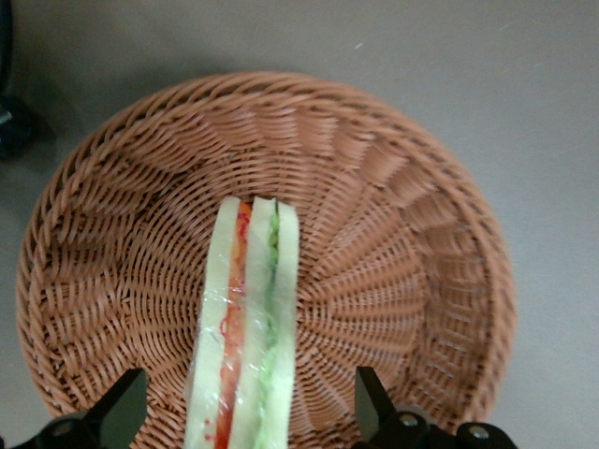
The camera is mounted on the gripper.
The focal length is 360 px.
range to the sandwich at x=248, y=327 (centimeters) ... 18.0
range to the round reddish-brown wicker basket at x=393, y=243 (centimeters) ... 24.0
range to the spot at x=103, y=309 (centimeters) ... 24.6
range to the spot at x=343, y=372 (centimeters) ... 26.1
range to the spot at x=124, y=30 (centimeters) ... 22.6
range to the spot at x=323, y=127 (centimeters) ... 20.1
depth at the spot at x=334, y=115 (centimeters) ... 18.8
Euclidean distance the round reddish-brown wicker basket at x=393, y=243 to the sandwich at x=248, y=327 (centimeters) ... 11.3
